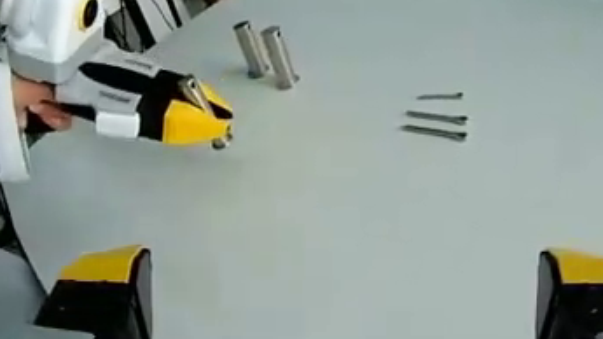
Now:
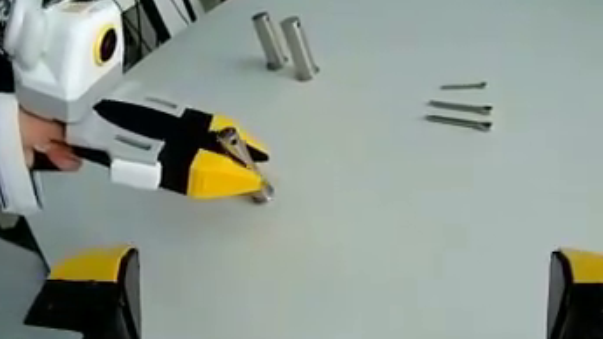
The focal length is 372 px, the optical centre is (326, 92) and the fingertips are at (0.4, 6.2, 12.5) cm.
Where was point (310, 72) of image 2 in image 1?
[290, 81]
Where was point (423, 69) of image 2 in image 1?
[403, 79]
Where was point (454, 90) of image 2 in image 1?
[431, 100]
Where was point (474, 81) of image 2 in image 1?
[451, 91]
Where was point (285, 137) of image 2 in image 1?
[267, 141]
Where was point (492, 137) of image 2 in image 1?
[468, 146]
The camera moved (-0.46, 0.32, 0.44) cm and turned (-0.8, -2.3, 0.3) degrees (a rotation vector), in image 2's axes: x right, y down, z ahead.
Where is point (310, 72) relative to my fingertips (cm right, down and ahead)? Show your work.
In image 1: (290, 81)
Lens distortion: small
With the camera's turn undone = (290, 81) rotated by (0.8, 2.3, -0.3) degrees = (305, 76)
Disparity in x = 305 - 310 = -5 px, too small to triangulate
Estimated depth ≈ 38.0 cm
Right of the camera = (x - centre x) * depth / focal length = (310 - 326) * 38.0 / 372 = -1.6 cm
Down from the camera = (y - centre y) * depth / focal length = (72 - 92) * 38.0 / 372 = -2.0 cm
From the fingertips = (right, down, depth) - fingertips = (-1.6, -2.0, 38.0) - (0.4, 6.2, 12.5) = (-2.0, -8.2, 25.5) cm
Is that point where the fingertips would close? no
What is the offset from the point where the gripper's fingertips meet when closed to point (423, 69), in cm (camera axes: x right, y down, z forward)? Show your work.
In image 1: (403, 79)
Lens distortion: small
With the camera's turn undone = (403, 79) rotated by (0.8, 2.3, -0.3) degrees = (419, 73)
Disparity in x = 419 - 423 = -4 px, too small to triangulate
Estimated depth ≈ 34.4 cm
Right of the camera ≈ 9.2 cm
Down from the camera ≈ -2.2 cm
From the fingertips = (right, down, depth) - fingertips = (9.2, -2.2, 34.4) - (0.4, 6.2, 12.5) = (8.8, -8.4, 21.9) cm
Is that point where the fingertips would close? no
